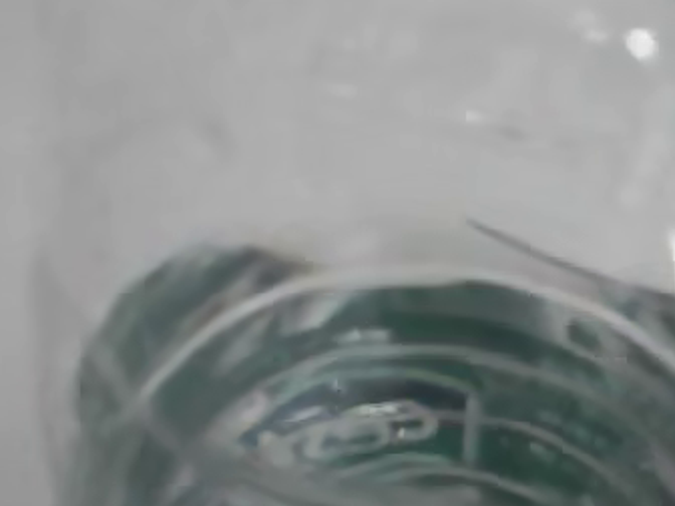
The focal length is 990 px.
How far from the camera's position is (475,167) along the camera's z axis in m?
0.297

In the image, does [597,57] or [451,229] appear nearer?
[451,229]

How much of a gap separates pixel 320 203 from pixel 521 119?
79mm

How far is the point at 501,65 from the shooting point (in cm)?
33.9

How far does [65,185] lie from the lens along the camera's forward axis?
0.281 meters

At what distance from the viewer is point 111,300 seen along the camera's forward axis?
24.6 cm

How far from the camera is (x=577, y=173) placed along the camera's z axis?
0.976ft

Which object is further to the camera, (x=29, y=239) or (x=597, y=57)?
(x=597, y=57)

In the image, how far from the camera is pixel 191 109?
31.2 centimetres

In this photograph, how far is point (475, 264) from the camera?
0.867 ft

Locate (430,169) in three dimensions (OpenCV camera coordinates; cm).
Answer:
(2.8, -2.5, 29.6)

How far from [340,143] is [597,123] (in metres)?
0.085

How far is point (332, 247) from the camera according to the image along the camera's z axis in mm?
266

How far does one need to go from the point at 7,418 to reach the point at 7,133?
0.375ft

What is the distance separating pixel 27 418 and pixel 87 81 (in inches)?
5.46

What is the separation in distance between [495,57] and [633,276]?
0.363ft

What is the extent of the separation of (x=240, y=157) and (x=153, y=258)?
5.0cm

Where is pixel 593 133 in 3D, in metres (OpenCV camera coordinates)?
(0.082, -0.038, 0.314)

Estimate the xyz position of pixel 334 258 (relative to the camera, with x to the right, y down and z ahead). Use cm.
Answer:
(-0.1, 0.1, 26.3)

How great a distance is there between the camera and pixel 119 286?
0.820 ft
